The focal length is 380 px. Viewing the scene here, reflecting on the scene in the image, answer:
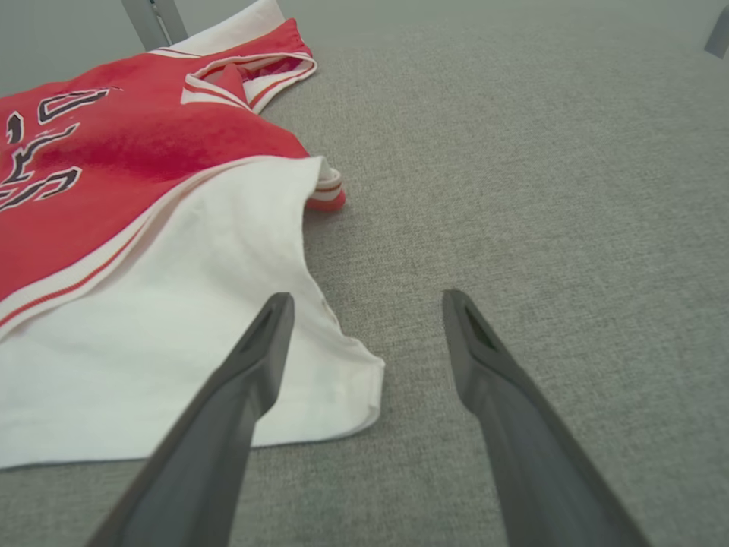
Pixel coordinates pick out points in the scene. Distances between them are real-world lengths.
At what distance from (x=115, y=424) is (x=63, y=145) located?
6.72 inches

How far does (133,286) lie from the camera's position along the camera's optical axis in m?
0.15

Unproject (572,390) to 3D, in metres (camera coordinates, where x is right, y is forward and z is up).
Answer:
(0.066, 0.118, -0.037)

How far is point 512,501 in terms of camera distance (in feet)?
0.21

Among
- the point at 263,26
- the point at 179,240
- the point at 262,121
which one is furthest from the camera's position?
the point at 263,26

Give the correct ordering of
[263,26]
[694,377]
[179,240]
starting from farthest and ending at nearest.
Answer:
[263,26] > [179,240] > [694,377]

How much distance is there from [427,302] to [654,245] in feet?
0.31

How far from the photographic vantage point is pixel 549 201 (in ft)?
0.55

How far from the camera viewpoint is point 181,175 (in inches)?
7.18

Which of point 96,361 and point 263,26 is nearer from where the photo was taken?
point 96,361

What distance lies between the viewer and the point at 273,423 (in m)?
0.12

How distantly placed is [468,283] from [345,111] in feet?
0.47

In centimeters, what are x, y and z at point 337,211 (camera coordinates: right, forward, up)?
(-1.2, 17.2, 2.8)

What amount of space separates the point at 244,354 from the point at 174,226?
91mm

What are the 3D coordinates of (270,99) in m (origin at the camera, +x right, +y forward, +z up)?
(-0.062, 0.246, 0.116)

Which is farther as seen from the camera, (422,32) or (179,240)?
(422,32)

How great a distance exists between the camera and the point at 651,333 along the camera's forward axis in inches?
5.03

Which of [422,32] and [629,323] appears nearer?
[629,323]

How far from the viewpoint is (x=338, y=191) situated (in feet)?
0.54

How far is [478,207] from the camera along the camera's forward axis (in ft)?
0.55

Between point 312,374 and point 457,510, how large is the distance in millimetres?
58

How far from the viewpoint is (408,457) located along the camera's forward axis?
0.11 meters

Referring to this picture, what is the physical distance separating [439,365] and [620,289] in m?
0.07
